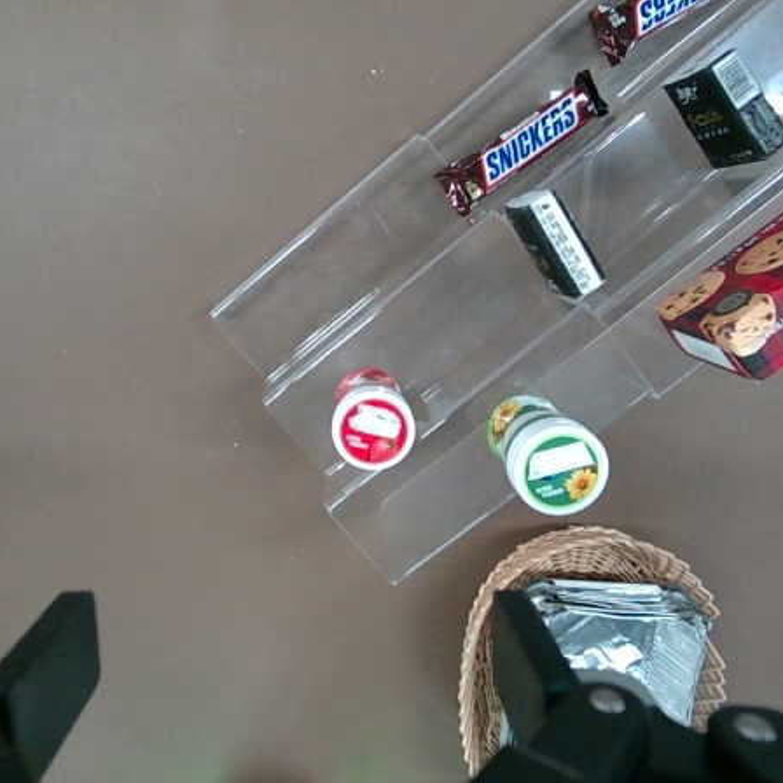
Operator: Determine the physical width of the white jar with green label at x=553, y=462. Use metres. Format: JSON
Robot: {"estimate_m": 0.05}
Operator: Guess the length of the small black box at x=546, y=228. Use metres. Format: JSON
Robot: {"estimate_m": 0.07}
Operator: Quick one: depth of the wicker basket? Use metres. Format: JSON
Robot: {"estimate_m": 0.62}
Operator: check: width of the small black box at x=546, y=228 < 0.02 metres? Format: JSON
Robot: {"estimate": false}
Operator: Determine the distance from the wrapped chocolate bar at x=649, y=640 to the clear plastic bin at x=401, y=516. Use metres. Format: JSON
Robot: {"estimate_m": 0.23}
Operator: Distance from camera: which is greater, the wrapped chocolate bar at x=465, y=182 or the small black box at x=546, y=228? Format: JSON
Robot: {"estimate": "wrapped chocolate bar"}
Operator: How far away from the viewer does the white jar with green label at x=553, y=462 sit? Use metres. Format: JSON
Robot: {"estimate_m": 0.37}
